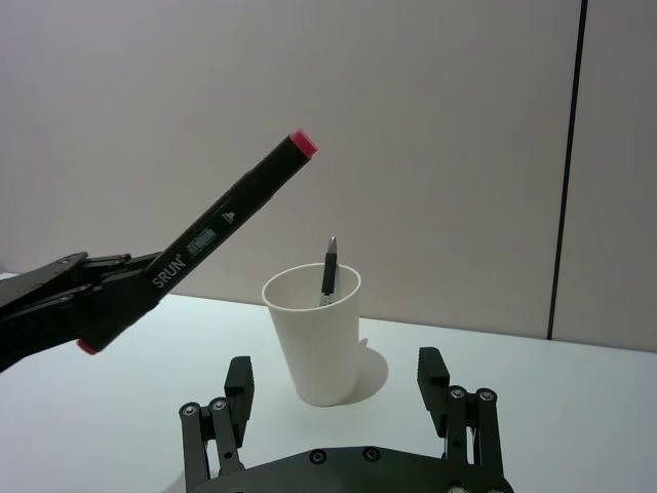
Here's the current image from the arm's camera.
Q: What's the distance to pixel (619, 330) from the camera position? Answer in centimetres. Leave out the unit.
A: 39.0
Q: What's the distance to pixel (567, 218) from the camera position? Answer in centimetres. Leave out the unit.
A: 37.0
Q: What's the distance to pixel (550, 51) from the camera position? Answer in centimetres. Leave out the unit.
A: 32.5
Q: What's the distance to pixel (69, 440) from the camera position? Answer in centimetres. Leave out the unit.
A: 39.6
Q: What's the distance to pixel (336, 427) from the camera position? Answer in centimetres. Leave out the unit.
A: 35.9
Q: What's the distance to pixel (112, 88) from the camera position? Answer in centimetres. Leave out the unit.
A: 51.8
